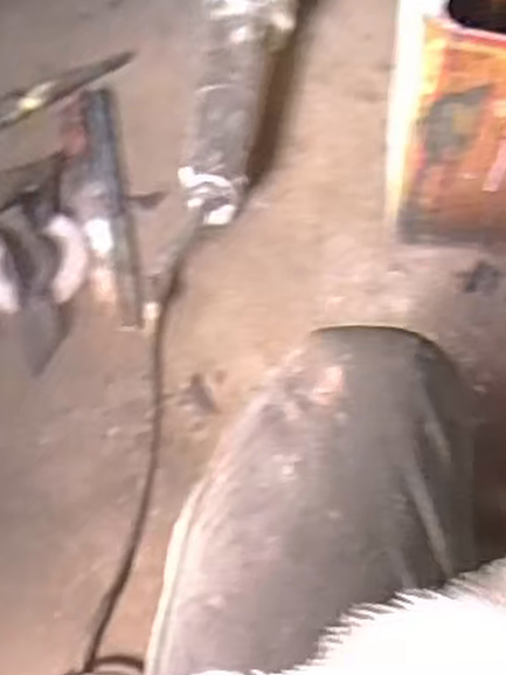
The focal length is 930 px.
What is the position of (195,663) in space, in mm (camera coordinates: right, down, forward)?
(-26, 146, 410)

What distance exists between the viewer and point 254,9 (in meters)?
0.817

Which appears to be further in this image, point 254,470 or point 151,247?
point 151,247

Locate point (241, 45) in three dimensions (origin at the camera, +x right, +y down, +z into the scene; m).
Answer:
(-0.009, -0.240, 0.787)

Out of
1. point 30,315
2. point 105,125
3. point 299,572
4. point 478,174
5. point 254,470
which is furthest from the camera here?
point 105,125

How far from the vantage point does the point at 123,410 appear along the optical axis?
0.736 meters

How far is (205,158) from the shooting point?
2.533 feet

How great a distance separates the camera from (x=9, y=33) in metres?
0.950

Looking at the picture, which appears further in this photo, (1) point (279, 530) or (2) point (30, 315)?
(2) point (30, 315)

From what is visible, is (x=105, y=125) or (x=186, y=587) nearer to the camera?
(x=186, y=587)

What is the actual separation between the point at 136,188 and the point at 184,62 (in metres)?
0.124

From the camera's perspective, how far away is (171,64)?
0.847 meters

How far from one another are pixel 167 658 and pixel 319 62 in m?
0.618

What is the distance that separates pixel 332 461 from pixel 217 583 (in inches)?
3.14

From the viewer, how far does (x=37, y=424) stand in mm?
736

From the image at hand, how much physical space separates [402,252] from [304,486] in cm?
38.1

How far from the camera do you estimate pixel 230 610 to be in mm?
416

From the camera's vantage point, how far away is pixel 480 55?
589 mm

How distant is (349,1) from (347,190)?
0.198 m

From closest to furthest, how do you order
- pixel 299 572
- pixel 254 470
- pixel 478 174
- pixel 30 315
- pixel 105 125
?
pixel 299 572 → pixel 254 470 → pixel 478 174 → pixel 30 315 → pixel 105 125

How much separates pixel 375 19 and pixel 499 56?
336 millimetres

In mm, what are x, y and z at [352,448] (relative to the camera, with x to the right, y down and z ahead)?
(49, 55, 456)

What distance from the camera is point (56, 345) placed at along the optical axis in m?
0.759
